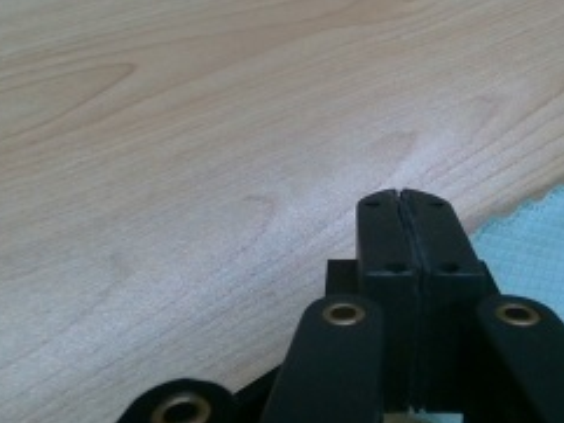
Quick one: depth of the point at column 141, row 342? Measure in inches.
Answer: Approx. 5.2 in.
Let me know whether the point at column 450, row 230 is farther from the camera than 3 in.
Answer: Yes.
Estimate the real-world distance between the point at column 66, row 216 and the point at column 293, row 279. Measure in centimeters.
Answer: Approx. 6.4 cm.
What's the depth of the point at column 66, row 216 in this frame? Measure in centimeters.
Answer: Approx. 14.7 cm.
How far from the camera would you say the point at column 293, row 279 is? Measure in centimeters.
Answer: Approx. 13.9 cm.
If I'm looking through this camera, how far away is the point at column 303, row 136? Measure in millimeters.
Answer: Approx. 159 mm.
